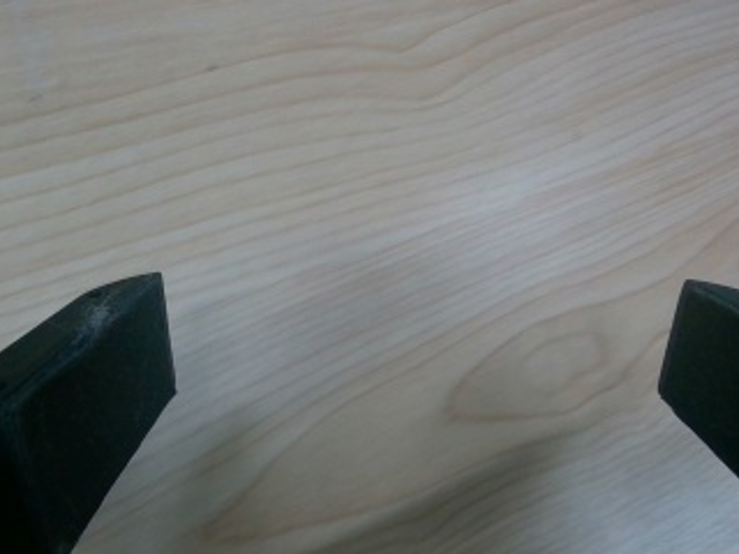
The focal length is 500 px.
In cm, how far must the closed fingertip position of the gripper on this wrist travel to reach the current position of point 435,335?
1.9

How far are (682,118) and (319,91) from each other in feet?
0.409

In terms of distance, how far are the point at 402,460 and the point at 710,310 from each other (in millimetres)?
70

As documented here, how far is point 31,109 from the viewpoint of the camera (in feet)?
0.513

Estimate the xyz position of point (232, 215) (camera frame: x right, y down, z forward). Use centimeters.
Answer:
(-3.9, -1.7, 14.2)

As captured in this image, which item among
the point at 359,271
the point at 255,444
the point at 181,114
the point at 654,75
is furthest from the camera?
the point at 654,75

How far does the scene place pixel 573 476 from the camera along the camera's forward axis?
0.369 ft

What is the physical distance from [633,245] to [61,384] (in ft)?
0.476

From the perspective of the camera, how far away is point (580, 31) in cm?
19.2

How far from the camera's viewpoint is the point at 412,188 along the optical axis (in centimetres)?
15.1

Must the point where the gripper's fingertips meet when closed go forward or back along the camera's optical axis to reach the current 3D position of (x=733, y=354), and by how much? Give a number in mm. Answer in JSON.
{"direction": "back", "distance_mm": 47}

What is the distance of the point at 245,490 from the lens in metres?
0.109

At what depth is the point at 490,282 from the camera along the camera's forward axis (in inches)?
5.44

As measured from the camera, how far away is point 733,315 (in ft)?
0.216

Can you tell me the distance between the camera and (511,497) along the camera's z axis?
0.111 metres

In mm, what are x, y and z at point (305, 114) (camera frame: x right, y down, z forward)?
(-21, -53, 163)

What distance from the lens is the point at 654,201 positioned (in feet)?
0.504

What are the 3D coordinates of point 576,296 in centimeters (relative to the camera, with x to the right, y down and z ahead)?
(5.7, 0.5, 13.8)

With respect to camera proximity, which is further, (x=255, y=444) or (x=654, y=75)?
(x=654, y=75)

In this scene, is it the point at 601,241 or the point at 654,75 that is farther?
the point at 654,75

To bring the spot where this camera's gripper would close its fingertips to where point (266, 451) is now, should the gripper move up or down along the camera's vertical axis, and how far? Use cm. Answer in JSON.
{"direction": "down", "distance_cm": 3.2}

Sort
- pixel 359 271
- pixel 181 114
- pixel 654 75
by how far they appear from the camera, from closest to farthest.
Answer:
pixel 359 271 < pixel 181 114 < pixel 654 75

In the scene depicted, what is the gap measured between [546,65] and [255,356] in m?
0.145

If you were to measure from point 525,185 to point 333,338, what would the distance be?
0.253 feet

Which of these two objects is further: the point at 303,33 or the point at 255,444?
the point at 303,33

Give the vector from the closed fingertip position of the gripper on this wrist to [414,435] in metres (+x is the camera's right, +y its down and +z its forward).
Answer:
(0.001, 0.029, 0.003)

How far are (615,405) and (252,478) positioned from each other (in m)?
0.087
